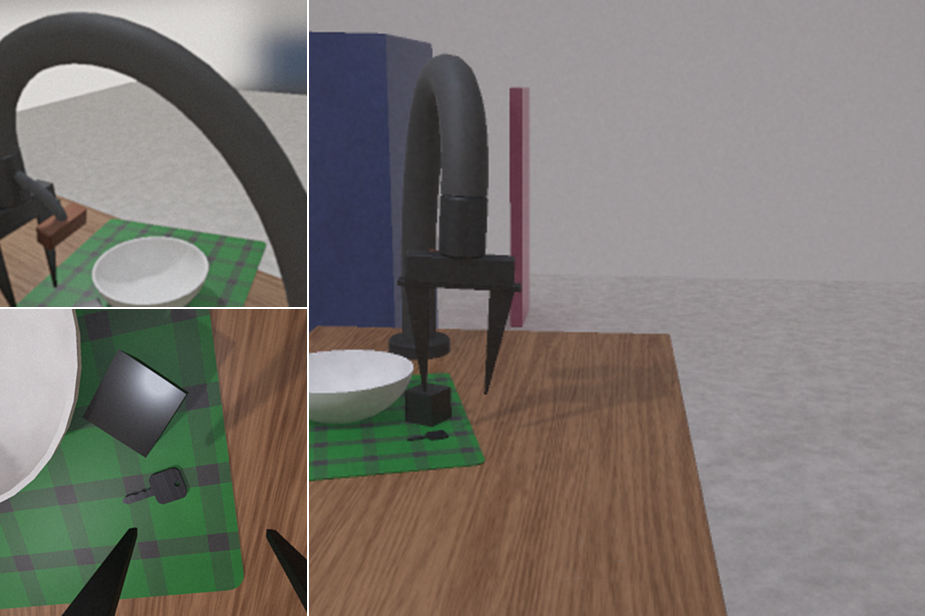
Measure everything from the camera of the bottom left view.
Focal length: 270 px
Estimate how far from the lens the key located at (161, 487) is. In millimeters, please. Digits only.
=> 184
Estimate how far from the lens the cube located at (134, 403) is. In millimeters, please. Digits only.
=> 136
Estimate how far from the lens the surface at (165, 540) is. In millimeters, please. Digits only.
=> 198
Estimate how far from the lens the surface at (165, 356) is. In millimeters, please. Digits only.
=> 164
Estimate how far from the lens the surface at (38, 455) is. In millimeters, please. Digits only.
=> 158
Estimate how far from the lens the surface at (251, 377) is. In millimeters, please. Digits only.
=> 161
